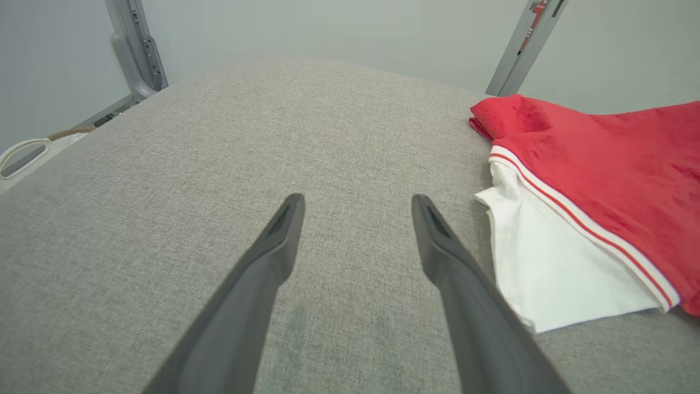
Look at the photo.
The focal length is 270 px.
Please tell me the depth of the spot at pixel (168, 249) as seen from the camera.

16.3 centimeters.

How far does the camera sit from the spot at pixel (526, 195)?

21.4 centimeters.

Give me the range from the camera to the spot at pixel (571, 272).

18.2 centimeters.

